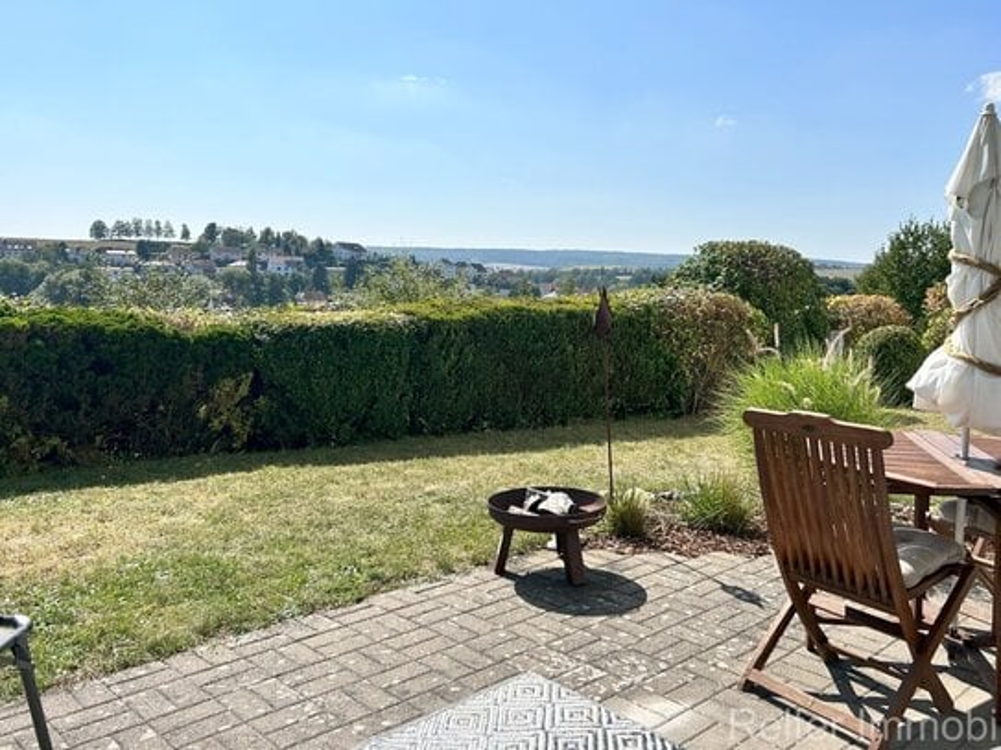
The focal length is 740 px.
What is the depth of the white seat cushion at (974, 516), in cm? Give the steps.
Edges: (930, 517), (995, 522)
Actual span ≈ 30.7 cm
Span in pixels = √((995 − 930)² + (522 − 517)²) = 65 px
Depth = focal length × actual span / span in pixels = 740 × 30.7 / 65 = 349.5 cm
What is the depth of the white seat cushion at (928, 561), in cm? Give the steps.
Edges: (897, 556), (964, 556)
Actual span ≈ 26.2 cm
Span in pixels = 964 − 897 = 67 px
Depth = focal length × actual span / span in pixels = 740 × 26.2 / 67 = 289.4 cm
